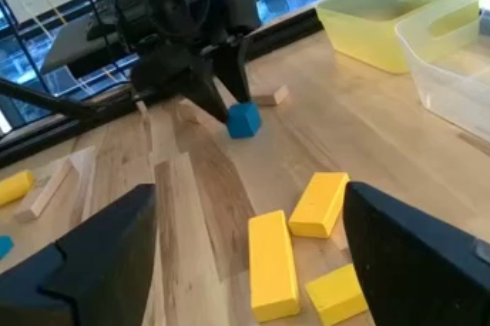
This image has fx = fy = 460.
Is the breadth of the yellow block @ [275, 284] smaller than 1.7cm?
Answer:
nope
